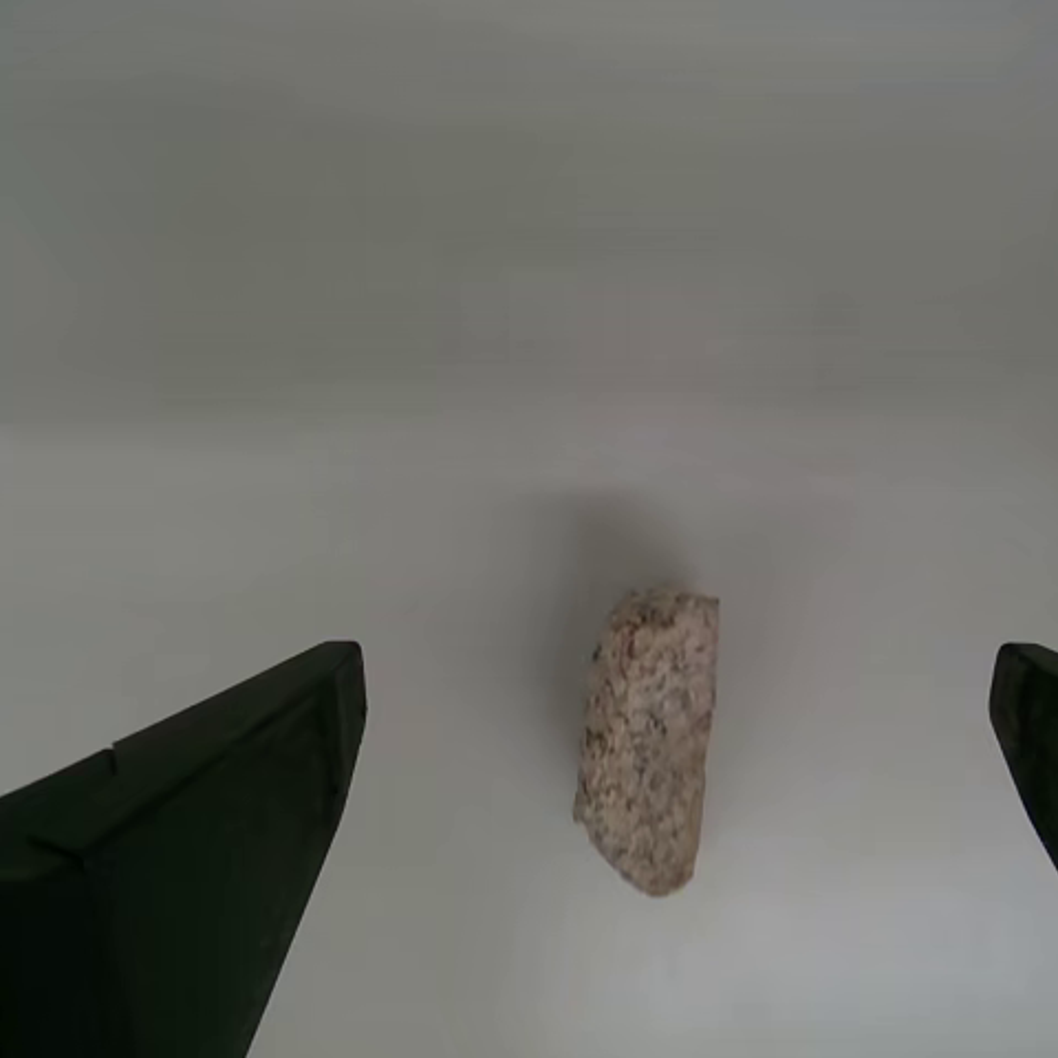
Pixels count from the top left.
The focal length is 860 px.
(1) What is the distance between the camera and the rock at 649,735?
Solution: About 0.167 meters from the camera.
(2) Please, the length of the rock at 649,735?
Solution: It's 0.060 meters long.
